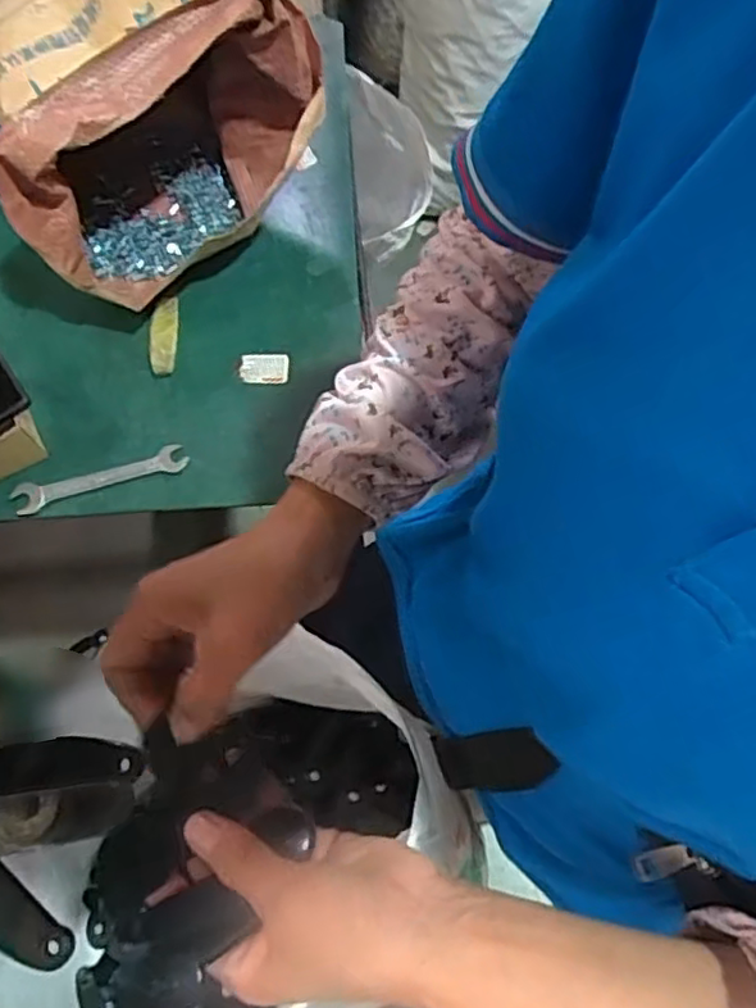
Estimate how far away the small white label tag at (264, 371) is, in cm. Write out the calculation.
Edges: (238, 370), (289, 369)
Real size ≈ 4.5 cm
Size in pixels = √((289 - 238)² + (370 - 369)²) = 51 px
Focal length ≈ 740 px
Depth = focal length × real size / size in pixels = 740 × 4.5 / 51 = 65.3 cm
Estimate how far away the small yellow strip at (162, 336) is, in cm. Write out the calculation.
Edges: (165, 297), (162, 376)
Real size ≈ 7.0 cm
Size in pixels = √((165 - 162)² + (376 - 297)²) = 79 px
Depth = focal length × real size / size in pixels = 740 × 7.0 / 79 = 65.6 cm
